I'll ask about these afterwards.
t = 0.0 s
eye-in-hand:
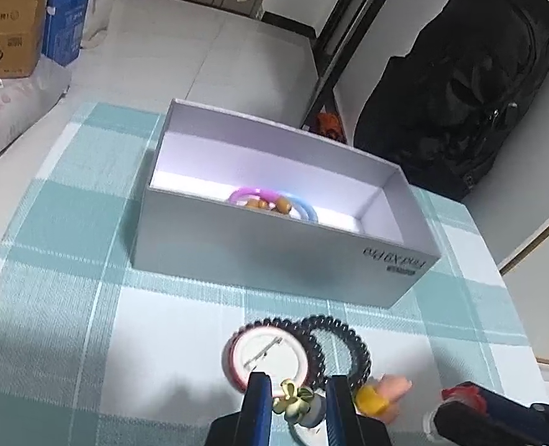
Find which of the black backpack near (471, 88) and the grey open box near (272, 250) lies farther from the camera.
Of the two, the black backpack near (471, 88) and the grey open box near (272, 250), the farther is the black backpack.
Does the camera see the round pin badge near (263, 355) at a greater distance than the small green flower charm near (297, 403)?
yes
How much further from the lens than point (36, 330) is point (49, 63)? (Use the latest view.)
The depth of point (49, 63) minus the depth of point (36, 330) comes out to 30.0 inches.
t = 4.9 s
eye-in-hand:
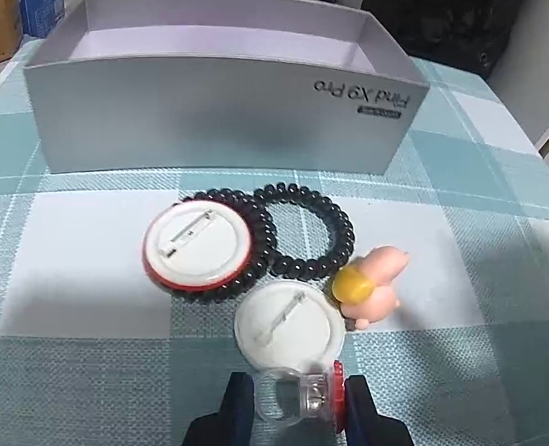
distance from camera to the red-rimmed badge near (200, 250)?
Seen from the camera, the red-rimmed badge near (200, 250) lies at a depth of 5.6 inches.
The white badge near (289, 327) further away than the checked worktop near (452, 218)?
no
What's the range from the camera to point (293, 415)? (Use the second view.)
The estimated depth of point (293, 415) from the camera is 4.7 inches.
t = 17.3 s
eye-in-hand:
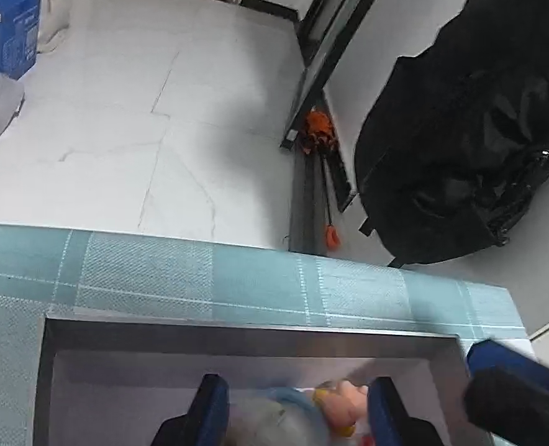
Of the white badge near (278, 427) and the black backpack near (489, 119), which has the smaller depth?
Comparing how far the white badge near (278, 427) and the black backpack near (489, 119) are from the camera, the nearer is the white badge.
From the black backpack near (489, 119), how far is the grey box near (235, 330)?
Measured point to point, the black backpack near (489, 119) and the grey box near (235, 330) are 14.5 inches apart.
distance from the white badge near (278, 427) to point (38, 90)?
Going straight from the white badge near (278, 427) to point (38, 90) covers 45.7 inches.
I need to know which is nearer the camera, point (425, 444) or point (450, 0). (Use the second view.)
Out of point (425, 444) and point (450, 0), closest to the camera is point (425, 444).
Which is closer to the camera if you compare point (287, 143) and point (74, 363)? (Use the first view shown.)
Depth-wise, of point (287, 143) and point (74, 363), the nearer is point (74, 363).
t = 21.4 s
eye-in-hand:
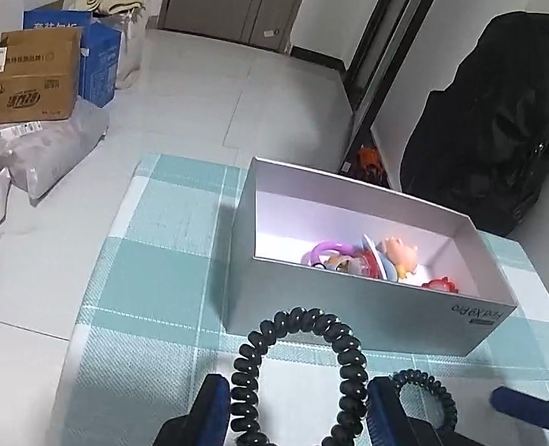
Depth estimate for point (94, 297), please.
The distance from the camera to point (94, 297) is 8.0 inches.
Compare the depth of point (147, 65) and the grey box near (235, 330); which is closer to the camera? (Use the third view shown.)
Weighing point (147, 65) against the grey box near (235, 330) for camera distance, the nearer is the grey box near (235, 330).
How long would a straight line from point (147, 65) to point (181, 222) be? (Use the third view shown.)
The distance from point (147, 65) to point (181, 222) is 28.5 inches.
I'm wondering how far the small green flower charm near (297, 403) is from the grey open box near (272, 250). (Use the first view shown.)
The 3D distance between the grey open box near (272, 250) and the small green flower charm near (297, 403) comes to 4.2 inches.
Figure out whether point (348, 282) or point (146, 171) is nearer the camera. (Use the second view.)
Measured from the camera, the closer of point (146, 171) and point (348, 282) is point (348, 282).
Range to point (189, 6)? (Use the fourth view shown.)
Looking through the camera, point (189, 6) is about 84.0 inches away.
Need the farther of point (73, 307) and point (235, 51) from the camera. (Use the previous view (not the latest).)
From the camera's viewpoint, the farther of point (73, 307) and point (235, 51) is point (235, 51).
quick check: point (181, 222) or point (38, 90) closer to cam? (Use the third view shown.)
Comparing how far point (181, 222) and point (38, 90) are from the camera, the nearer is point (181, 222).
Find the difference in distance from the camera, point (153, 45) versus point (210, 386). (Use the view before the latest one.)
Point (153, 45) sits deeper in the scene than point (210, 386), by 47.7 inches.
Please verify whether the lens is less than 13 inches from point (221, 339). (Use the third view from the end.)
yes
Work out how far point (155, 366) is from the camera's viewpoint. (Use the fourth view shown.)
The distance between the lens and point (155, 366) is 7.2 inches.
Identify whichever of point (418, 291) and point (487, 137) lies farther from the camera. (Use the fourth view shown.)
Between point (487, 137) and point (418, 291), the one that lies farther from the camera is point (487, 137).
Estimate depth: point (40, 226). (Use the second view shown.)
Relative to the camera, point (40, 226) sits at a depth of 6.0 inches.
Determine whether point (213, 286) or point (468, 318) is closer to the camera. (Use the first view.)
Checking point (213, 286) against point (468, 318), the one with less depth is point (213, 286).
